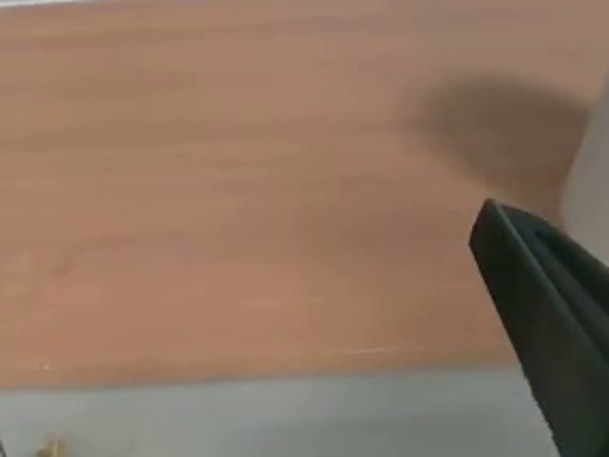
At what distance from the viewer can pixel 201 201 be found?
0.514 metres

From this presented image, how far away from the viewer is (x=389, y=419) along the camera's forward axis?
1.524 ft

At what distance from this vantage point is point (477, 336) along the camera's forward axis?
42.7cm

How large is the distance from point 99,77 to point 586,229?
443mm

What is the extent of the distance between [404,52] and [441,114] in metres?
0.130

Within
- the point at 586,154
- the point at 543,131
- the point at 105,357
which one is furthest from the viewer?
the point at 543,131

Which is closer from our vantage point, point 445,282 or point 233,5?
point 445,282

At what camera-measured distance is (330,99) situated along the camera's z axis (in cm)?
64.6

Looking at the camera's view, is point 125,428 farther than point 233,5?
No

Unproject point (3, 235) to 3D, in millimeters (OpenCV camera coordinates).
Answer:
(-215, 4, 467)

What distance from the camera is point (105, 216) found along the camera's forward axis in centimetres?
49.3

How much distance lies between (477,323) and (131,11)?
1.858ft

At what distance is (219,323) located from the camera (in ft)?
1.371

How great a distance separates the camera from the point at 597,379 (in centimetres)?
10.1

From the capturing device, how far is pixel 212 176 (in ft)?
1.772

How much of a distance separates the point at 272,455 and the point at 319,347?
11.1 centimetres

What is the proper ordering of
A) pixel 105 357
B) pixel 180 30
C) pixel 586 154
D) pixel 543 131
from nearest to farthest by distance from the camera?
pixel 105 357 → pixel 586 154 → pixel 543 131 → pixel 180 30

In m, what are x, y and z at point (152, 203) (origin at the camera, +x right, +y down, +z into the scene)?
(-0.114, -0.019, 0.508)

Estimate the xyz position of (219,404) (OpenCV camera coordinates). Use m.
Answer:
(-0.053, 0.107, 0.419)

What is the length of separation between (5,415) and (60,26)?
0.516 metres

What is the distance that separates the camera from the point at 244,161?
0.559 metres

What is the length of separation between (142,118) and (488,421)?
36.6cm
